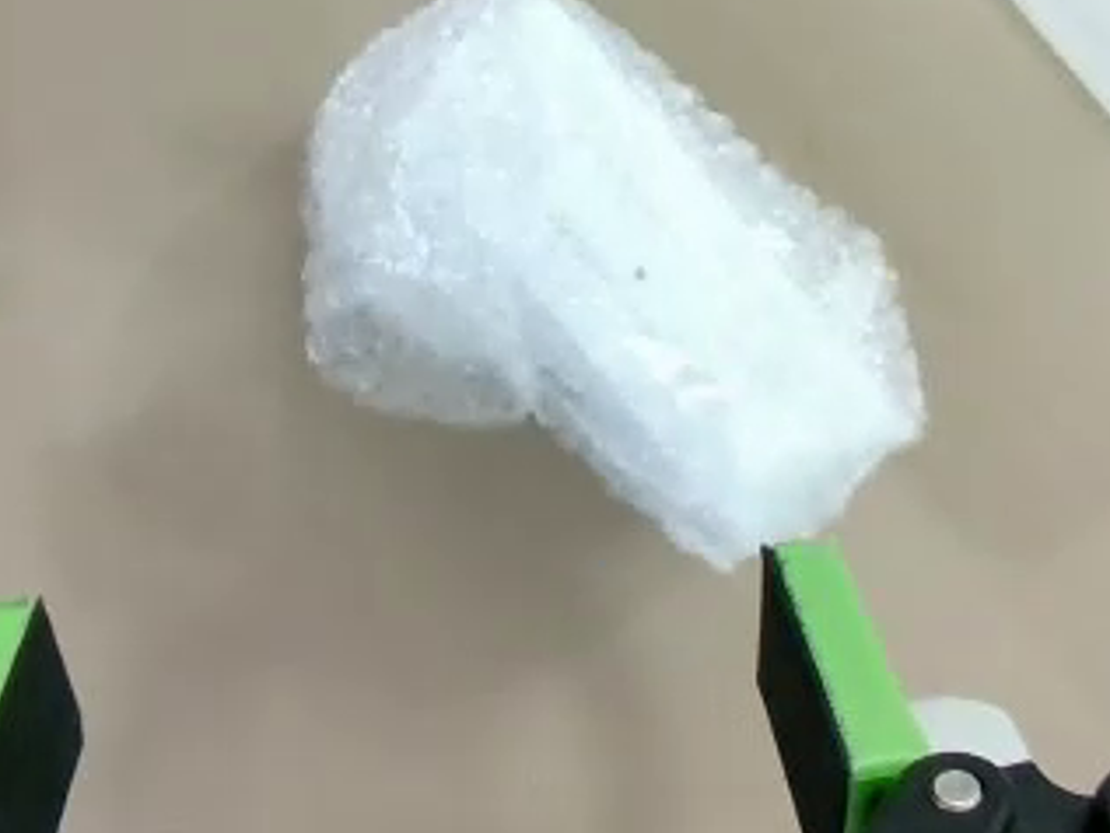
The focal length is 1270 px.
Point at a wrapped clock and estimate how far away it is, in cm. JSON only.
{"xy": [611, 260], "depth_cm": 26.2}
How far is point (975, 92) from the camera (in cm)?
35.8
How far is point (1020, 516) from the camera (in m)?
0.34
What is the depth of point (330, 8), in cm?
34.9
